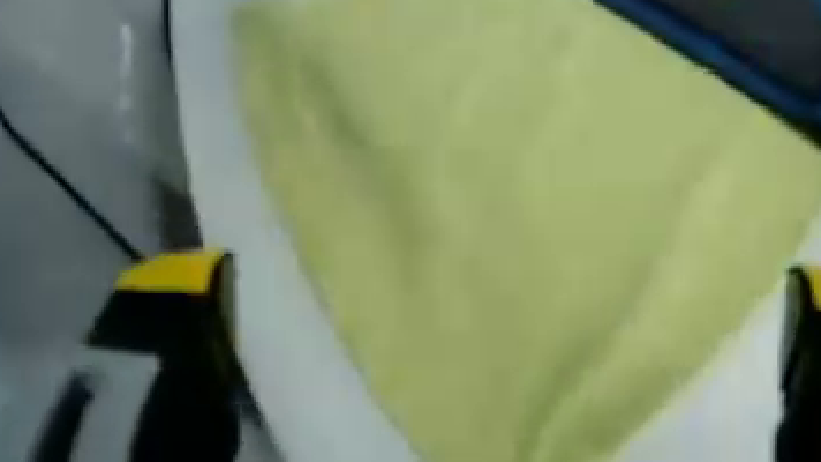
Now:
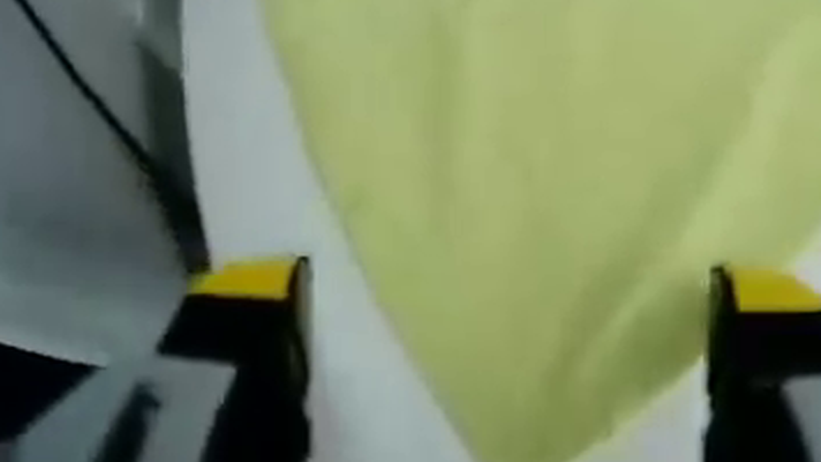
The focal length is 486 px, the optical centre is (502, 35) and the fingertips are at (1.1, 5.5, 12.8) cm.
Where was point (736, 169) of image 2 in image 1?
[665, 282]
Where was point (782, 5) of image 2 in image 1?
[711, 125]
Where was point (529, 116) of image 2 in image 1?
[489, 250]
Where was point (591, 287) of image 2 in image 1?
[548, 377]
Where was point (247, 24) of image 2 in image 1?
[245, 168]
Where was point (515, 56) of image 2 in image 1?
[473, 197]
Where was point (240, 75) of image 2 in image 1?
[245, 219]
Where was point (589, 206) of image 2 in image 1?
[544, 318]
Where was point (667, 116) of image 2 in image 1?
[604, 243]
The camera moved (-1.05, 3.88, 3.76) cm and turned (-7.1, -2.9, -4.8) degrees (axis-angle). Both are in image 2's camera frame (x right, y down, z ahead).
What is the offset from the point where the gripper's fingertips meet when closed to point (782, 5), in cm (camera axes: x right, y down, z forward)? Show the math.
Same point in image 1: (711, 125)
Lens distortion: too large to triangulate
Estimated depth ≈ 18.5 cm
Right of the camera ≈ 12.1 cm
Down from the camera ≈ -1.3 cm
Offset = (right, down, depth) - fingertips = (12.1, -1.3, 18.5) - (1.1, 5.5, 12.8) = (11.0, -6.8, 5.7) cm
Between the fingers? no
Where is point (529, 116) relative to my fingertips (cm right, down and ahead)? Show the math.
Same point in image 1: (489, 250)
Lens distortion: too large to triangulate
Estimated depth ≈ 16.1 cm
Right of the camera = (x - centre x) * depth / focal length = (529 - 502) * 16.1 / 486 = 0.9 cm
Down from the camera = (y - centre y) * depth / focal length = (116 - 35) * 16.1 / 486 = 2.7 cm
Offset = (right, down, depth) - fingertips = (0.9, 2.7, 16.1) - (1.1, 5.5, 12.8) = (-0.2, -2.8, 3.3) cm
Between the fingers? no
